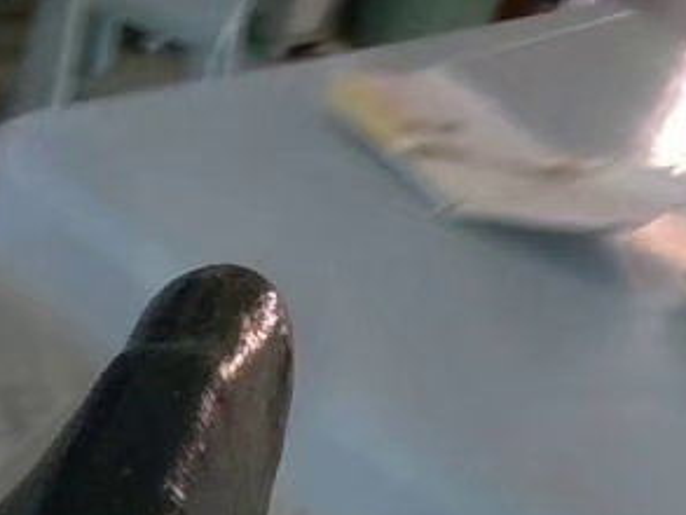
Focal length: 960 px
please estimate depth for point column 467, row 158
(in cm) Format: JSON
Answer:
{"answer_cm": 39.3}
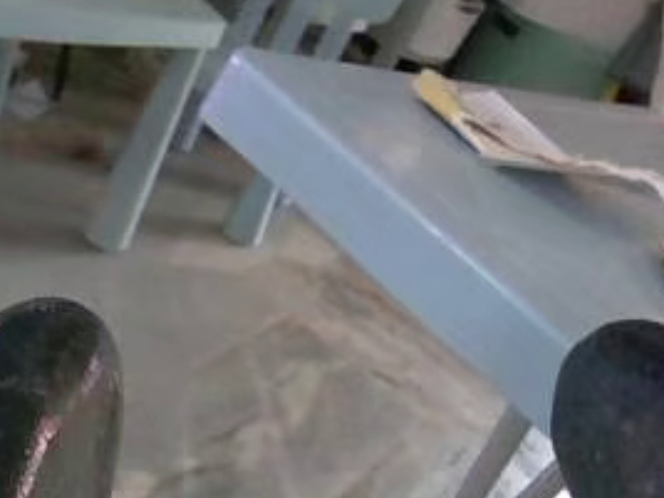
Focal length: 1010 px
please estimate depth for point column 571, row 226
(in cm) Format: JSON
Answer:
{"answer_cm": 55.5}
